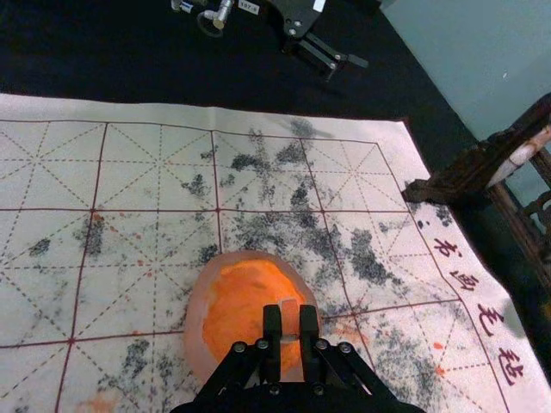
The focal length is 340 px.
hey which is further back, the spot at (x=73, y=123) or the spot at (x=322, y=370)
The spot at (x=73, y=123)
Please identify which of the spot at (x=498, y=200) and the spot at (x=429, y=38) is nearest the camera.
The spot at (x=498, y=200)
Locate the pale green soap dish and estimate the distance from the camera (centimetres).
No pale green soap dish visible
